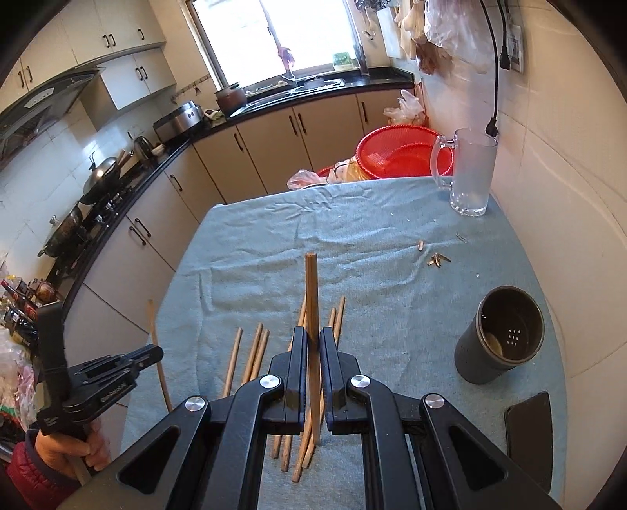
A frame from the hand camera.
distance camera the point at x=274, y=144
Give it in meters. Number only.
1.341
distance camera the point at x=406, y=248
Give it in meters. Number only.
0.366
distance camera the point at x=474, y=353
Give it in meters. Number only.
0.186
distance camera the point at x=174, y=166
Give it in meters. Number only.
1.183
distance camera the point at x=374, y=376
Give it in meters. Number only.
0.264
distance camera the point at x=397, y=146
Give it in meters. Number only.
0.796
